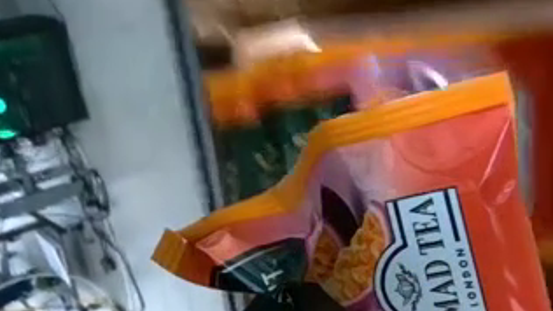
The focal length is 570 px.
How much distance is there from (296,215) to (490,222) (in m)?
0.034

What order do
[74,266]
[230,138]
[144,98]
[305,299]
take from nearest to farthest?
1. [305,299]
2. [230,138]
3. [144,98]
4. [74,266]

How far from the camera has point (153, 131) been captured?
207.6 centimetres

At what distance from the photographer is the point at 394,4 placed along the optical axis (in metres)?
0.122

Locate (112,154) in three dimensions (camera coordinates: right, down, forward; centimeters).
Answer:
(-69.4, -0.1, 237.2)

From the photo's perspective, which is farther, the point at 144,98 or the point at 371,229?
the point at 144,98

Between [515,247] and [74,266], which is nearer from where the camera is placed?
[515,247]

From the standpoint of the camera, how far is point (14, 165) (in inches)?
101.46

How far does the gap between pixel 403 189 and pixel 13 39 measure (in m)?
2.427

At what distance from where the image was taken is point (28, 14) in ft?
8.292

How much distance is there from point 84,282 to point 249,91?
3117 millimetres

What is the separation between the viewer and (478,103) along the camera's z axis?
0.098 m

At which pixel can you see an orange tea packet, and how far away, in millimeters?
(413, 271), 101 millimeters

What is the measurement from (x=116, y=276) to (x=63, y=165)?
24.05 inches

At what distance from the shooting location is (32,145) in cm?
266.8

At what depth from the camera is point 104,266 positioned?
9.185 feet

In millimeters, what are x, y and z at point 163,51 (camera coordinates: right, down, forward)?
(-368, -332, 1856)

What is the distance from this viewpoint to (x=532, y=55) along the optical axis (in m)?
0.131
